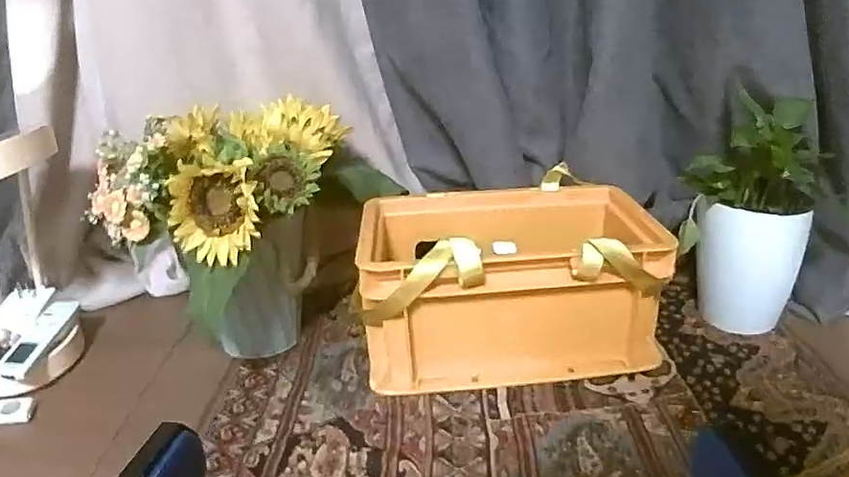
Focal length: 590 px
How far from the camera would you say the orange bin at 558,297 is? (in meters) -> 0.527
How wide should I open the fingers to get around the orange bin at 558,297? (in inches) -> 11.1
